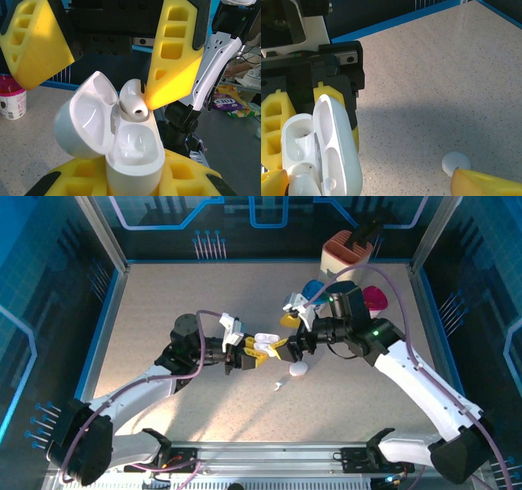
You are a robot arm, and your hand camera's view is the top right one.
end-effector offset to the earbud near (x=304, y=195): Left: 30 mm, down: 3 mm, back: 6 mm.
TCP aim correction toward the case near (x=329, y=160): Left: 20 mm, up: 6 mm.
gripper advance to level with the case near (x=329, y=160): 6 mm.
